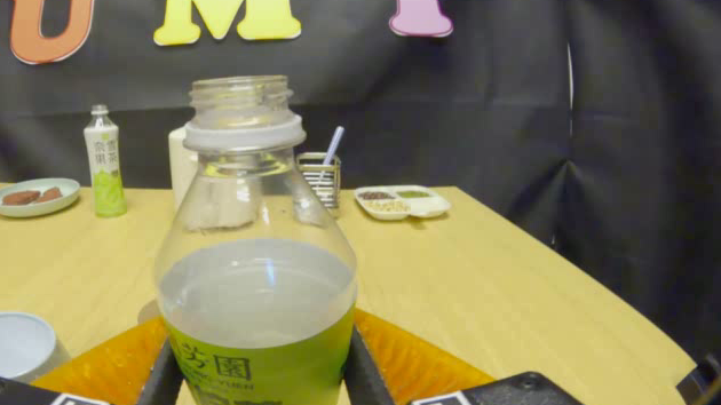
Out of the small capped bottle at 104,163 and the wooden table at 507,295, closest to the camera is the wooden table.
The white divided dish at 402,201 has a depth from the camera of 65.4 cm.
From where the picture was taken, the orange coaster at 108,368 is about 8.1 cm away.
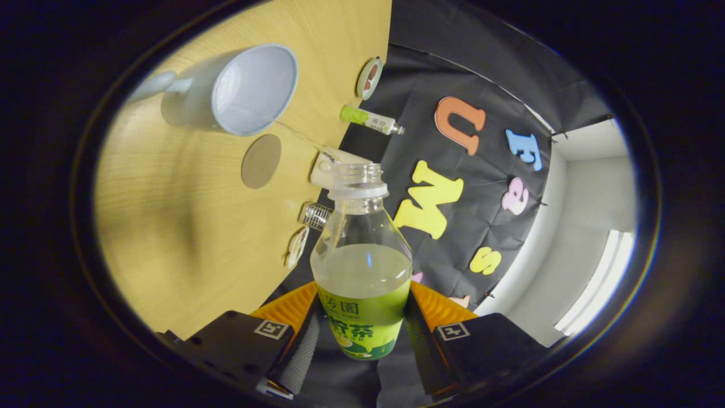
Out of the green-and-white tube at 371,119 and the spot at 438,273, closest to the camera is the green-and-white tube at 371,119.
The round tin at 369,77 has a depth from the camera of 50.7 cm.
From where the picture was taken, the bottle at 362,266 is about 9.2 cm away.
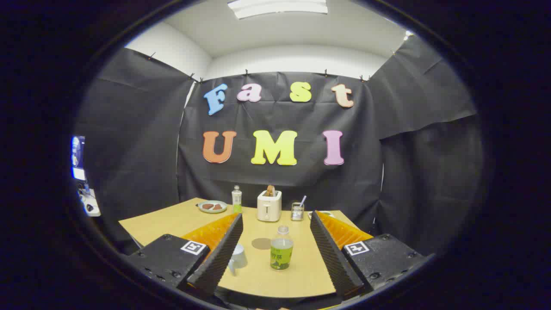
Out of the spot at 257,147 and the bottle at 281,249, closest to the camera is the bottle at 281,249.
The spot at 206,70 has a depth from the camera of 131.5 cm.
From where the picture was taken, the spot at 283,143 is about 105.8 cm away.
